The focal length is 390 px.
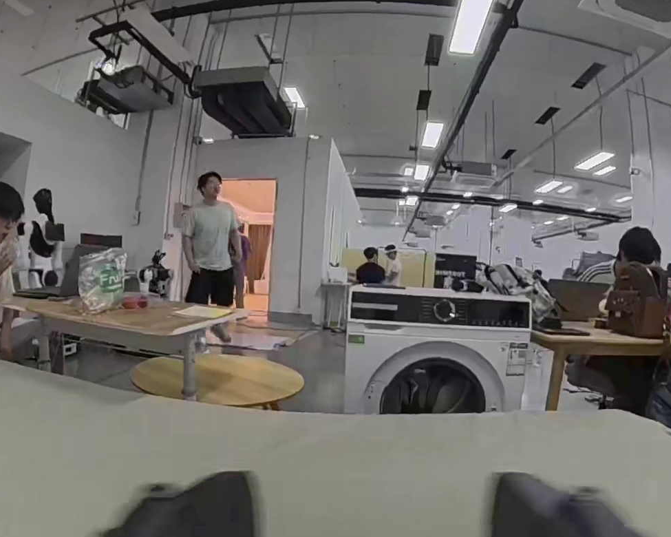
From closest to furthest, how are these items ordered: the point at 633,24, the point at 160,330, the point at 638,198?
1. the point at 160,330
2. the point at 633,24
3. the point at 638,198

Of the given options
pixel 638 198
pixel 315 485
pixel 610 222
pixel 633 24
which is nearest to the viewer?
pixel 315 485

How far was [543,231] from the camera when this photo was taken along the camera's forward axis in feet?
23.92

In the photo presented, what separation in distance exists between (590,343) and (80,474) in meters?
1.35

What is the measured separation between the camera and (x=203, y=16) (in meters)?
5.46

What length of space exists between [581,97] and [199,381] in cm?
869.9

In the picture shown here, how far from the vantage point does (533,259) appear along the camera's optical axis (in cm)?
727.1

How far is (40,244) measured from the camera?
2971mm

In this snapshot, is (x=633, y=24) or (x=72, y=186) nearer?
(x=633, y=24)

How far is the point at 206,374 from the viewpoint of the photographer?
1659 mm

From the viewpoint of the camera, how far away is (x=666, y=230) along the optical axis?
15.415 ft

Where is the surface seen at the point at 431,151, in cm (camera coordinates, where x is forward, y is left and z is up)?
(787.9, -198.5, 248.5)

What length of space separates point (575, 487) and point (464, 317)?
69.8 centimetres

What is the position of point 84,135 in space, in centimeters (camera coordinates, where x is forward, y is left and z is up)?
(475.4, 362.3, 196.7)

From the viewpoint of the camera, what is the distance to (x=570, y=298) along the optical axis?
1.40m

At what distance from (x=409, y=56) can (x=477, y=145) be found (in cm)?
254.3

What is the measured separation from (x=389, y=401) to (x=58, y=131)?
17.898 ft

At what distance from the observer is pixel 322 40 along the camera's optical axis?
247.40 inches

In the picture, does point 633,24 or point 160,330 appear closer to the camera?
point 160,330

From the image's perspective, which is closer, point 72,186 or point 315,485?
point 315,485

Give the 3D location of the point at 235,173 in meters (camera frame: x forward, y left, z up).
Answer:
(6.353, 1.676, 1.591)

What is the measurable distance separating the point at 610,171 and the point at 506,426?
787.5 cm

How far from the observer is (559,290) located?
1411 millimetres
